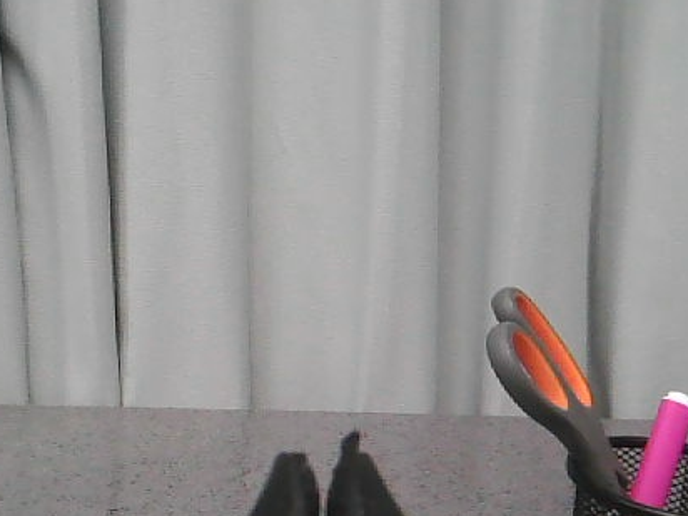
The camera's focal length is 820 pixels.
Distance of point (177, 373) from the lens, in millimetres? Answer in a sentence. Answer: In this image, the depth of point (177, 373) is roughly 669 mm.
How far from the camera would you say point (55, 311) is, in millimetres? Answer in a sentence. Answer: Along the camera's viewing axis, point (55, 311) is 658 mm out.
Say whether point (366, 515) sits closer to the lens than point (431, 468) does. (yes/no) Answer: yes
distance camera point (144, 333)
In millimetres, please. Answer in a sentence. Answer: Seen from the camera, point (144, 333) lies at a depth of 658 mm.
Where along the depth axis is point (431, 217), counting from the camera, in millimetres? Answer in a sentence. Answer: Point (431, 217) appears at a camera distance of 672 mm.
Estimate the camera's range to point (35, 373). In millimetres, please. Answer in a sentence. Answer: The picture puts point (35, 373) at a depth of 665 mm.
